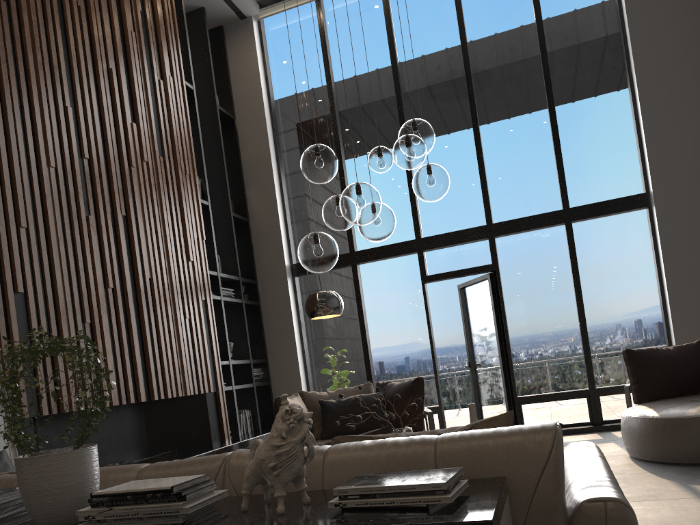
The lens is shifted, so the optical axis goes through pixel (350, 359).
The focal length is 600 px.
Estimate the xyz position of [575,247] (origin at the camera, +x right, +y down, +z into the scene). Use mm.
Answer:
(2534, -1269, 6733)

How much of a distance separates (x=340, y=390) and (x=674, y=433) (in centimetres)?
303

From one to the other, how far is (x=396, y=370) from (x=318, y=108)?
139 inches

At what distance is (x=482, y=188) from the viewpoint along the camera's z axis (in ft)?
23.1

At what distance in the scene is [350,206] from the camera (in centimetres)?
326

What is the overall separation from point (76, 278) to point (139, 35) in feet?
9.04

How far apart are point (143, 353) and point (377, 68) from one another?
4.80 metres

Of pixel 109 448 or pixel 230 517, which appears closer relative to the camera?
pixel 230 517

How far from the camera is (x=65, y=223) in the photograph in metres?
4.48

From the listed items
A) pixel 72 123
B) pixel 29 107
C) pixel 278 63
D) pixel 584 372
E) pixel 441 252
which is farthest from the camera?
pixel 278 63

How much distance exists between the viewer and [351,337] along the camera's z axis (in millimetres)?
7694

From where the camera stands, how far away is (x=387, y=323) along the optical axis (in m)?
7.54

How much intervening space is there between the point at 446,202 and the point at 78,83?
13.7 ft

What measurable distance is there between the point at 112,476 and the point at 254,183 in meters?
6.43

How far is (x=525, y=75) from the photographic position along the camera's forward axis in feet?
22.8

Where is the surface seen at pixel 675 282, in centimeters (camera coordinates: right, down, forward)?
(341, -81, 628)

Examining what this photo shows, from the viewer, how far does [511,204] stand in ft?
23.1

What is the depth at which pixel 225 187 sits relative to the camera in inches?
290

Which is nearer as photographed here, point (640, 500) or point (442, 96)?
point (640, 500)

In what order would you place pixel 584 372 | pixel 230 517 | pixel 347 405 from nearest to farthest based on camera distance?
pixel 230 517 < pixel 347 405 < pixel 584 372

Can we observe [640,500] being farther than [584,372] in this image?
No

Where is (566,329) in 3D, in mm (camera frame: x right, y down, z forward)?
(2488, -354, 6880)

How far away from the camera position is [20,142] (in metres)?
4.18
